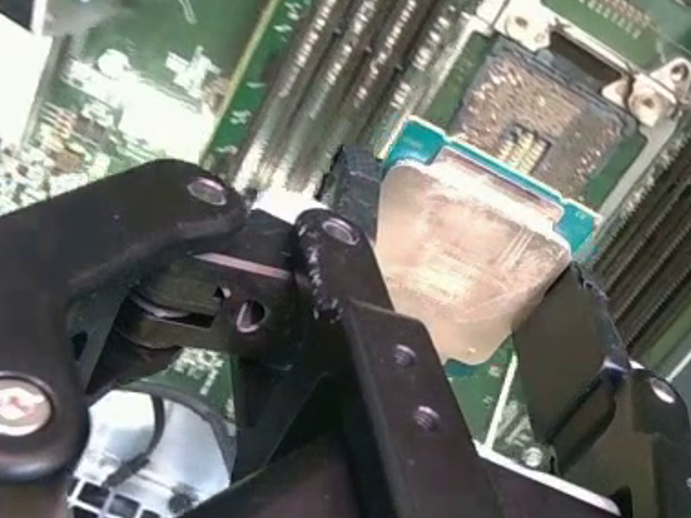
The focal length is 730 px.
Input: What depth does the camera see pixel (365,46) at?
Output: 21.5 centimetres
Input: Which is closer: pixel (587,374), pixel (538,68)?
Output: pixel (587,374)
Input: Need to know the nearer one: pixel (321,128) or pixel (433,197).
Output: pixel (433,197)
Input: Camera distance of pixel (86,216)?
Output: 9.0 centimetres
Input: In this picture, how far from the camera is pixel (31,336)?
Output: 7.0 centimetres
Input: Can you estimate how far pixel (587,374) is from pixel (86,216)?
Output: 8.4 centimetres
